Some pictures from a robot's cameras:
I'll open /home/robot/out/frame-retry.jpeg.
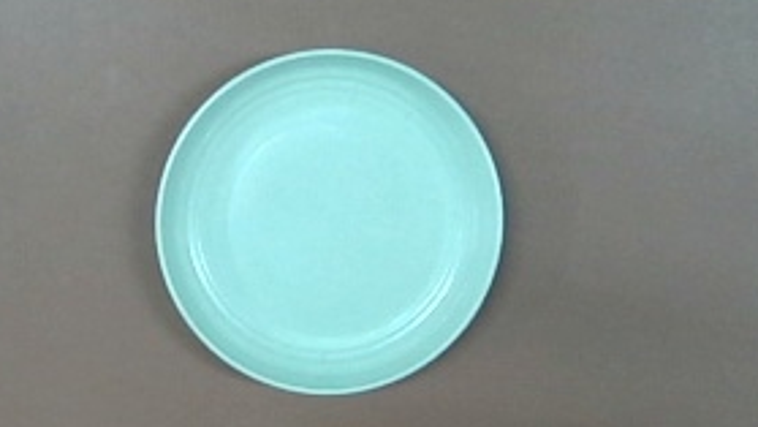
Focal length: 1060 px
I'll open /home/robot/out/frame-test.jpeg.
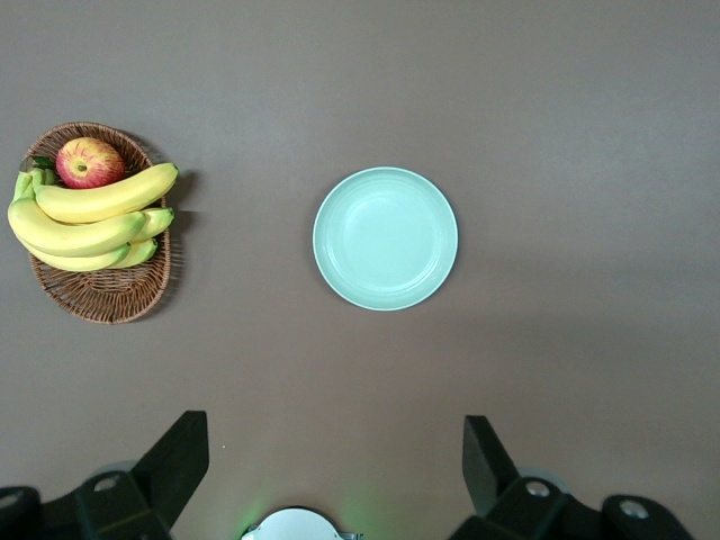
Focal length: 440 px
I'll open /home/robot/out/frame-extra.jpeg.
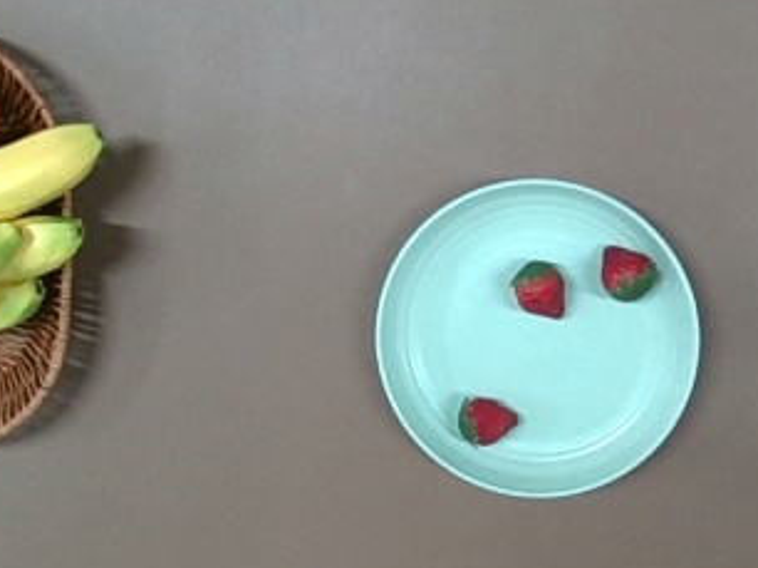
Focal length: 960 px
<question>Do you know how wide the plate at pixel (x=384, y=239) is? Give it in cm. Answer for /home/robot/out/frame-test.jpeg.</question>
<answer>20.1</answer>
